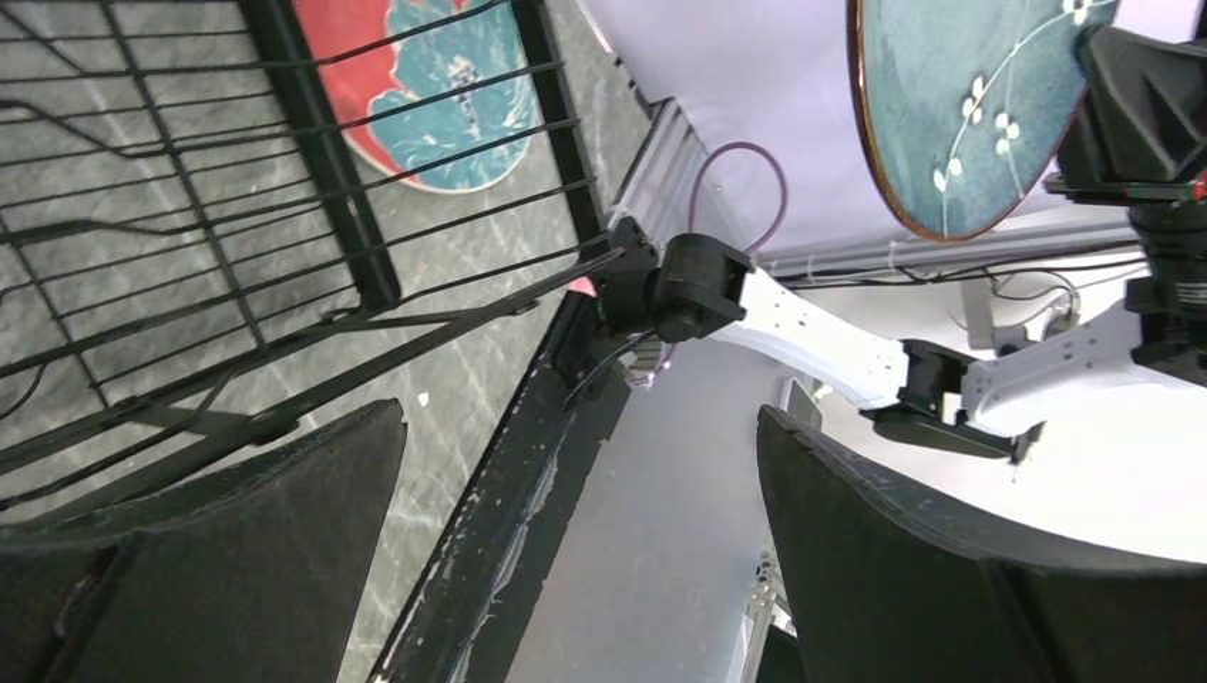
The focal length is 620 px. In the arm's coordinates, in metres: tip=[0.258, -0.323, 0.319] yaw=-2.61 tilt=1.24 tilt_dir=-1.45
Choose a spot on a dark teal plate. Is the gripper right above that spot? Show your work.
Dark teal plate: pixel (965, 71)
Going straight down, the gripper lands at: (190, 429)
Error right in the picture ~ 0.149 m
Error up in the picture ~ 0.140 m
Picture right, in the arm's axes = (cos(yaw), sin(yaw)) = (cos(-2.61), sin(-2.61)) = (-0.862, -0.507)
Picture up, in the arm's axes = (-sin(yaw), cos(yaw)) = (0.507, -0.862)
Move = error right * picture right + error up * picture up = 0.149 * (-0.862, -0.507) + 0.140 * (0.507, -0.862) = (-0.057, -0.196) m
Goal = tip + move = (0.258, -0.323) + (-0.057, -0.196) = (0.201, -0.519) m
Distance to move = sqrt((-0.057)**2 + (-0.196)**2) = 0.204 m
Lined up (within 0.02 m)? 0.204 >= 0.02, so no
